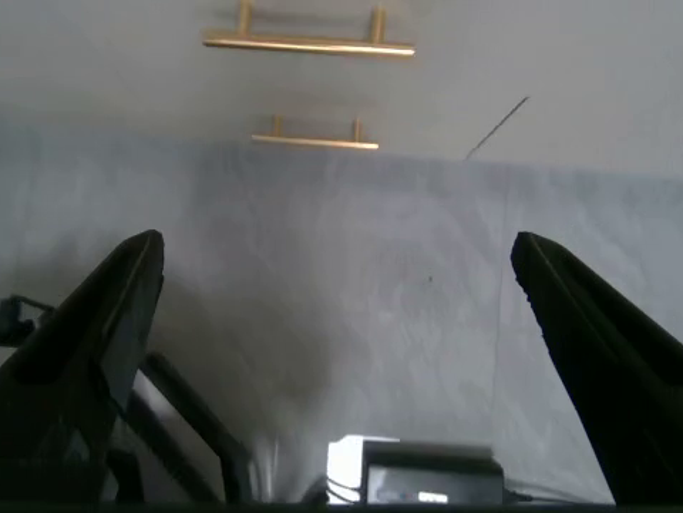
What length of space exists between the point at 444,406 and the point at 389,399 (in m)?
0.078

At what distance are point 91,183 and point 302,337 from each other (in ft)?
1.308

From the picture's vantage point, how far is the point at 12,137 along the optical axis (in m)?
0.683

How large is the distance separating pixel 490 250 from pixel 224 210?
391mm

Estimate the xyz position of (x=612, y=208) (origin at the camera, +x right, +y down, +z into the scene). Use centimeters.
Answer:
(38.7, -6.9, 69.3)

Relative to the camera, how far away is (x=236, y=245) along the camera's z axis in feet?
2.219

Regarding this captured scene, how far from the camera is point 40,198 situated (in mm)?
681

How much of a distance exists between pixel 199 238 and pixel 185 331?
0.478 ft

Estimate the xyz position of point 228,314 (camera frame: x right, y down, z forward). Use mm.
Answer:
(-171, 87, 688)

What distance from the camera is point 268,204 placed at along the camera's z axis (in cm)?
68.2

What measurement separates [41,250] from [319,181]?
43.7 centimetres

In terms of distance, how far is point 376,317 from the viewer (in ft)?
2.204

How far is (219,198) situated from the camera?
0.682 metres

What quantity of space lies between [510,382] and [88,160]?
0.707 metres

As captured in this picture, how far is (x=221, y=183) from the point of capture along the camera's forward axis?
684mm

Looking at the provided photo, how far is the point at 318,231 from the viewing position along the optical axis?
0.678 m

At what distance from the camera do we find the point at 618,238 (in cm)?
68.9

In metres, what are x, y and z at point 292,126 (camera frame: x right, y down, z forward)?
(-0.064, -0.167, 0.591)
